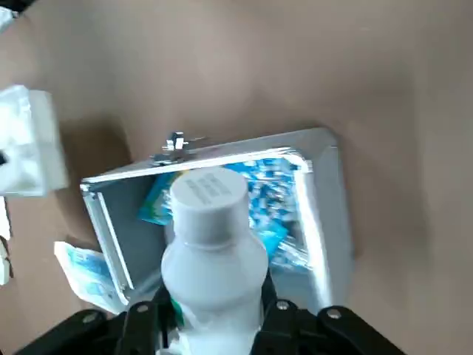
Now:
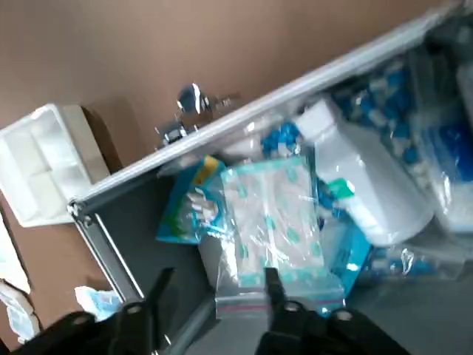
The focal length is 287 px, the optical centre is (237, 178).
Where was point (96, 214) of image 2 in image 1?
[99, 193]
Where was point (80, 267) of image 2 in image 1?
[62, 225]
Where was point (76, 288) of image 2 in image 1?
[55, 242]
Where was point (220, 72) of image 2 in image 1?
[204, 110]
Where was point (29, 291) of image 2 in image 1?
[8, 238]
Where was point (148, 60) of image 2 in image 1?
[154, 85]
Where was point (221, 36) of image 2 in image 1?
[209, 87]
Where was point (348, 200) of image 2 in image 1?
[263, 217]
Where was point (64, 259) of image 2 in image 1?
[49, 217]
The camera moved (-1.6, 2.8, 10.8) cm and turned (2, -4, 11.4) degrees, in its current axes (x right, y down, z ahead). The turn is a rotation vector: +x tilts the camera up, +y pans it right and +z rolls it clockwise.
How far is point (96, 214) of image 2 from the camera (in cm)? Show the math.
Same point in image 1: (99, 193)
Lens distortion: small
With the camera's turn undone = (99, 193) rotated by (-2, 4, -11.4) degrees = (129, 227)
Shift in x = 129 − 96 = 33 px
Pixels from centre = 129 − 237 = -108 px
Depth = (focal length × move right − pixels from centre × move ahead) ÷ shift = (287 × (-1.6) − (-108) × 10.8) ÷ 33 = (-459.2 − (-1166.4)) ÷ 33 = 707.2 ÷ 33 = 21.4 cm
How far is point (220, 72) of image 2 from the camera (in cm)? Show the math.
Same point in image 1: (204, 110)
Lens distortion: small
With the camera's turn undone = (204, 110) rotated by (-2, 4, -11.4) degrees = (213, 127)
Shift in y = 127 − 72 = 55 px
Pixels from centre = 127 − 178 = -51 px
Depth = (focal length × move down − pixels from centre × move ahead) ÷ shift = (287 × 2.8 − (-51) × 10.8) ÷ 55 = (803.6 − (-550.8)) ÷ 55 = 1354.4 ÷ 55 = 24.6 cm
